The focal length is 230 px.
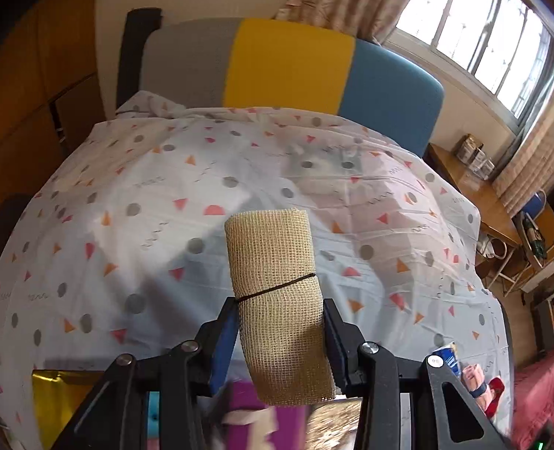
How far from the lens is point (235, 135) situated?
1.866 ft

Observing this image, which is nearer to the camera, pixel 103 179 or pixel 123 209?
pixel 123 209

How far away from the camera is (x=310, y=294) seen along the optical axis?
0.105 metres

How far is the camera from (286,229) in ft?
0.367

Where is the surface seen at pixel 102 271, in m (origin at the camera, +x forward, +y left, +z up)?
(0.288, 0.290, -0.069)

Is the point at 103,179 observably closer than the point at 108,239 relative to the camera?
No

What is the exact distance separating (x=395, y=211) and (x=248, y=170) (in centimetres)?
32.7

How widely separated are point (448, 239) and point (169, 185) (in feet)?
2.067

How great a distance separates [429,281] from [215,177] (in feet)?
1.529

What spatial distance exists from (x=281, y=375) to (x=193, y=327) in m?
0.229

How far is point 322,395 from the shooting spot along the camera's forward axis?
8.5cm

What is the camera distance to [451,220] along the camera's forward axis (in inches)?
21.89

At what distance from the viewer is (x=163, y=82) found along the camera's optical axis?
0.633m

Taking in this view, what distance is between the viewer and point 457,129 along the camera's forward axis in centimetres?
83.7

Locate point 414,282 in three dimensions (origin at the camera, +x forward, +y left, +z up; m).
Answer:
(0.335, -0.241, -0.095)

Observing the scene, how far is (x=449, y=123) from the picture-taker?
83.0 cm

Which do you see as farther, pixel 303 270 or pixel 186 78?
pixel 186 78

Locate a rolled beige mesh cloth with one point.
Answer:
(277, 303)

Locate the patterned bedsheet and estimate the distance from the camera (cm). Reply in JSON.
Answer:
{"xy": [133, 207], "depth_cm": 35.1}
